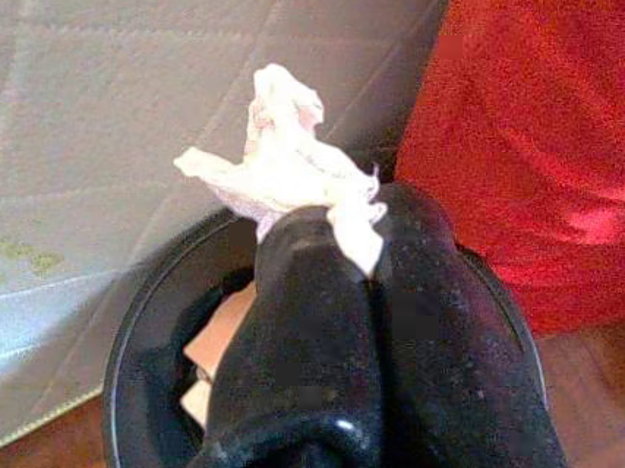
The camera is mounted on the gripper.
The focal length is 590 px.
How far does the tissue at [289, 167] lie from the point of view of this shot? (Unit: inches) Somewhere near 3.8 in.
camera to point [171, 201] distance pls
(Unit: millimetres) Somewhere near 362 mm.
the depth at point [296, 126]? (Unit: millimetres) Roughly 102 mm from the viewpoint.
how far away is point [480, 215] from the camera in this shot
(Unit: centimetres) The camera is 33.6 cm from point [480, 215].
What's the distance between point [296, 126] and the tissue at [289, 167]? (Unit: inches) It comes to 0.4 in.
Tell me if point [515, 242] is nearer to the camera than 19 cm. No
